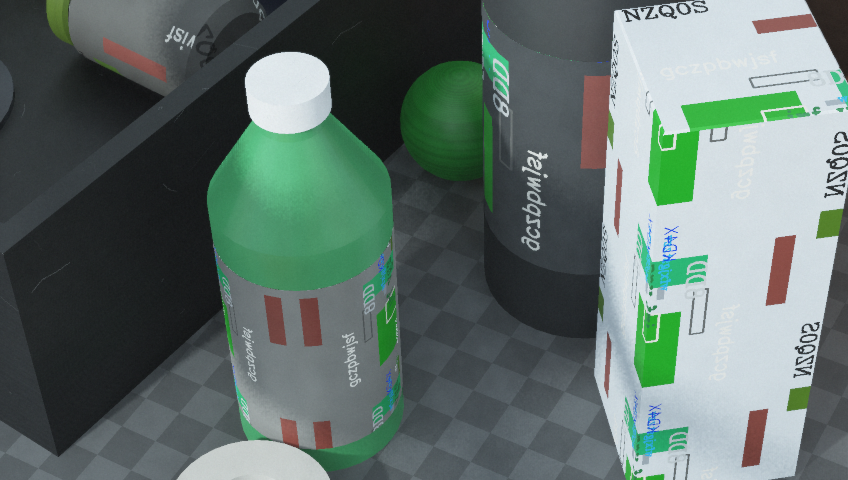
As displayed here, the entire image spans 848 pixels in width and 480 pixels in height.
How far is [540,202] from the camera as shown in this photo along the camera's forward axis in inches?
29.32

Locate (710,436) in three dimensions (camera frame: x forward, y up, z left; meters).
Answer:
(0.710, -0.077, -0.112)

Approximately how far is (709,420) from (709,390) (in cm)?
1.8

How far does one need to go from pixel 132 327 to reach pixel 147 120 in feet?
0.31

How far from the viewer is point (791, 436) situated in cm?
71.8

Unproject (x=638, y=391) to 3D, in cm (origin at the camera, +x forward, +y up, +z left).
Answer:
(68.9, -5.8, -8.2)

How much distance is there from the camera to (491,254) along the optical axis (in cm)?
79.8

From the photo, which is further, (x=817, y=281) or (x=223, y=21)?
(x=223, y=21)

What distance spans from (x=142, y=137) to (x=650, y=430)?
0.23 m

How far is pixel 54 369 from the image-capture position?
72.8 centimetres

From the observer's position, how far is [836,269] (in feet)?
2.69

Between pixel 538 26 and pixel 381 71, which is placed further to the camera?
pixel 381 71

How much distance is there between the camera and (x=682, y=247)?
632 millimetres

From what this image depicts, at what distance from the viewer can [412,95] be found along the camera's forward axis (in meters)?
0.84

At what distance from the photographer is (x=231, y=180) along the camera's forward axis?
665mm

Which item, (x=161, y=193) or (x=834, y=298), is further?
(x=834, y=298)

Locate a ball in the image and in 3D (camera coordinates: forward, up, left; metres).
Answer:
[446, 121], at (0.830, 0.054, -0.010)

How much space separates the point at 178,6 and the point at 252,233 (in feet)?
0.80
